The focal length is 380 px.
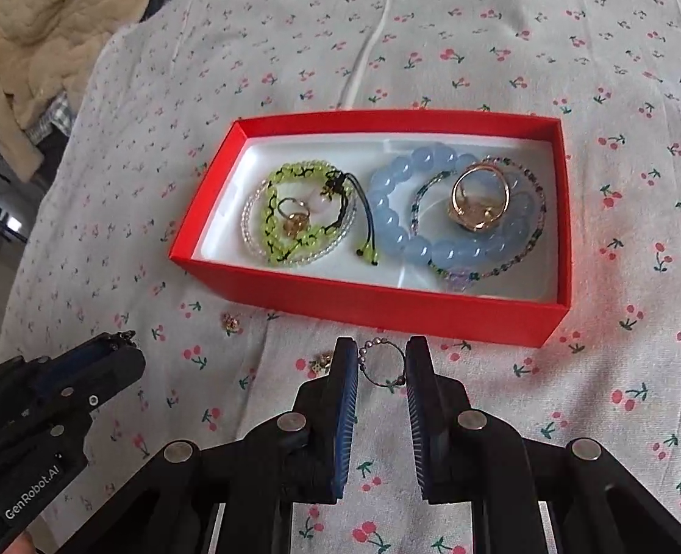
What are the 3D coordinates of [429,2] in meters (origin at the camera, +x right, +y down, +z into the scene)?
(0.076, -0.256, 0.274)

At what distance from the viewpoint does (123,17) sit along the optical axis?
0.583m

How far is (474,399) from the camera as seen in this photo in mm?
154

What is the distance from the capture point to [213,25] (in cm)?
38.4

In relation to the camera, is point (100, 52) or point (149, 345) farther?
point (100, 52)

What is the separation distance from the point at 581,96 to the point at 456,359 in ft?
0.619

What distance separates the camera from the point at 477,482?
6.0 cm

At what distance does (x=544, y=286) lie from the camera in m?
0.128

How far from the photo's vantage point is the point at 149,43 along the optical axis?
1.494 feet

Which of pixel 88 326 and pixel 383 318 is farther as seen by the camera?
pixel 88 326

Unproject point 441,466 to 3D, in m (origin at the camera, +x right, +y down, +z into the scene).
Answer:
(0.019, 0.038, 0.067)

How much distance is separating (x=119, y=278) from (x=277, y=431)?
25.5cm

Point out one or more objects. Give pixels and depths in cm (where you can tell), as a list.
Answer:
- lime-green bead bracelet (297, 207)
- pale blue bead bracelet (394, 220)
- cherry-print bedspread (668, 98): 16.0 cm
- larger rose-gold ring (480, 202)
- thin beaded wire ring (383, 364)

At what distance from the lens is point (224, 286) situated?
0.191 meters

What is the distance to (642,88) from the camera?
170 millimetres

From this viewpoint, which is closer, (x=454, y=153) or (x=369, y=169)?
(x=454, y=153)

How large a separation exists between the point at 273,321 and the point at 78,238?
11.06 inches

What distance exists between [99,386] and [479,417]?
166mm
